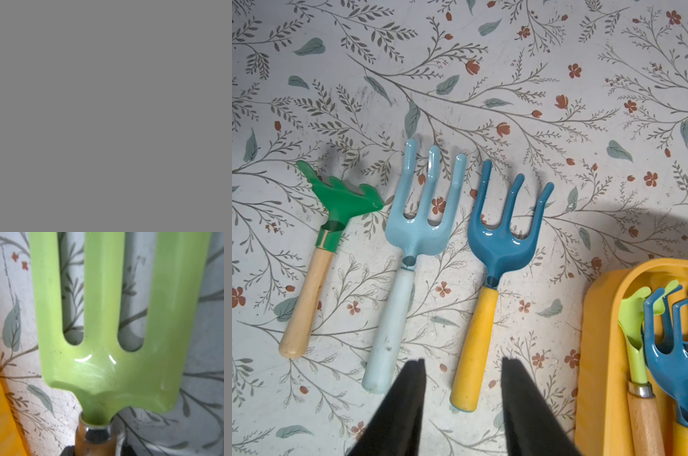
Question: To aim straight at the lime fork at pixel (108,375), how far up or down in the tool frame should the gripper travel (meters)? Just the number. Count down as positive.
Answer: -0.05

